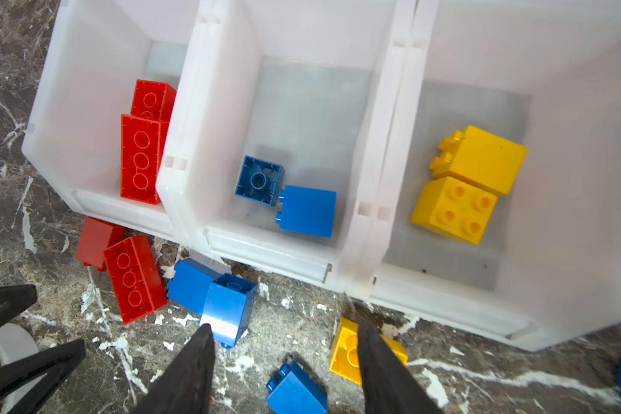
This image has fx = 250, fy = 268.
how much further does the gripper need to advance to be level with the square yellow plastic brick located at (344, 349)
(in mm) Just the number.
Answer:
55
how much further does the gripper need to advance to be level with the blue brick located at (297, 397)
(in mm) Just the number.
Answer:
45
How far do I need to slide sideways to line up with the blue brick located at (297, 397) (mm)? Just the number. Use signs: + is right.
Answer:
11
